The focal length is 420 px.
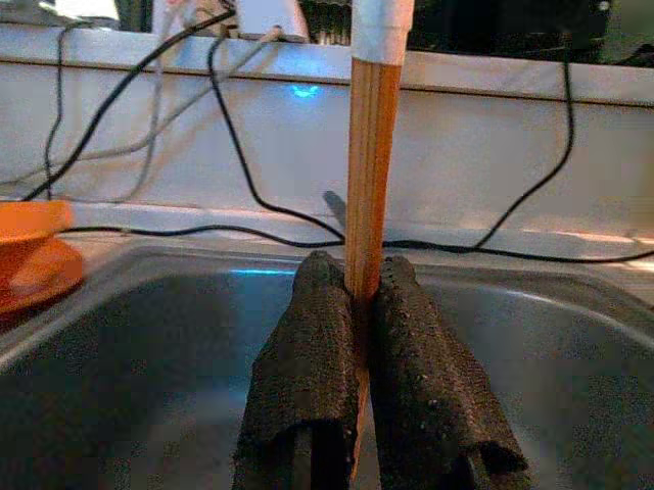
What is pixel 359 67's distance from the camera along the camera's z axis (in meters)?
0.073

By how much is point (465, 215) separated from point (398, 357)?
0.478 meters

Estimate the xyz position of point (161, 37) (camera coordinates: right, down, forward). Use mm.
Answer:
(-177, -219, 438)

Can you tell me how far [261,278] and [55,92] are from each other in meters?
0.320

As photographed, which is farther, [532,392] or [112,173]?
[112,173]

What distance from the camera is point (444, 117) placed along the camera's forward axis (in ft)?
1.576

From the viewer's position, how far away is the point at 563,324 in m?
0.395

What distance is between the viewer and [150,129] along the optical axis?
1.540 ft

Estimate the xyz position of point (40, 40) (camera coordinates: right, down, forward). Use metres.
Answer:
(-0.312, -0.219, 0.445)

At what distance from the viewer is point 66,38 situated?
444 mm

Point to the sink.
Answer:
(123, 357)

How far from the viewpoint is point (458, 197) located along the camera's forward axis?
1.668 feet

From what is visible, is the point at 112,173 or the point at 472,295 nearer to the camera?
the point at 472,295

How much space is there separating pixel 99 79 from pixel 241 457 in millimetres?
518

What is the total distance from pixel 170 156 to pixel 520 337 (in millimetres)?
440

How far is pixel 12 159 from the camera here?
0.487m

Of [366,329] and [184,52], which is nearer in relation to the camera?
[366,329]

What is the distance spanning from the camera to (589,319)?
0.380m
